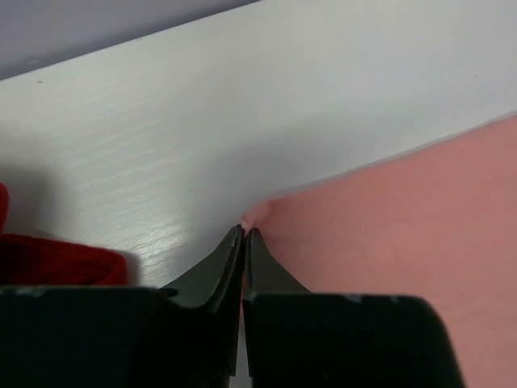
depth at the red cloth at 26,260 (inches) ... 5.3
